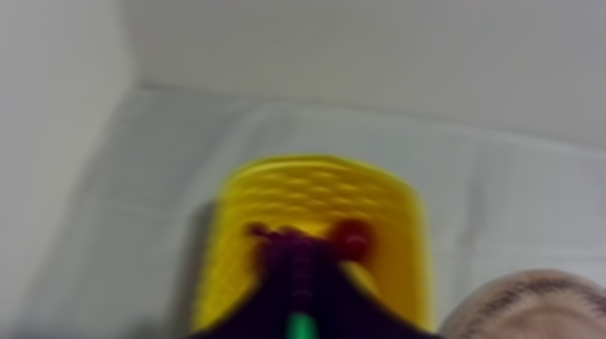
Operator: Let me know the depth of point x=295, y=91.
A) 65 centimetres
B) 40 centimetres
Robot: A)
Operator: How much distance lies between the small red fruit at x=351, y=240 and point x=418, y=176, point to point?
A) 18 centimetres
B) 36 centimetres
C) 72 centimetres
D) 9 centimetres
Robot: A)
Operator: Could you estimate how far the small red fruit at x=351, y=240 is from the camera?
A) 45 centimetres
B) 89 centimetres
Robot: A)
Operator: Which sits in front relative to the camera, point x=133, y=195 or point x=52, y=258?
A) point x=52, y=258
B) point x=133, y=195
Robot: A)
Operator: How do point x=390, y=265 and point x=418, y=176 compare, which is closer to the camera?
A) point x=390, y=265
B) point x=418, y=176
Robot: A)
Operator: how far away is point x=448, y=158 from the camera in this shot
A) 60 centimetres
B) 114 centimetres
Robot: A)
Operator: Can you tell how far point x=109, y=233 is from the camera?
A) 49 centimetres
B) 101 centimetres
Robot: A)
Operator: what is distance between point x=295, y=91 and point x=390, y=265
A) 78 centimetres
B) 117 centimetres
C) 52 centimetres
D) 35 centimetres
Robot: D)
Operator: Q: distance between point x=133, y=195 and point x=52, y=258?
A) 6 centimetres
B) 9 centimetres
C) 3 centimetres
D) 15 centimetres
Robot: D)
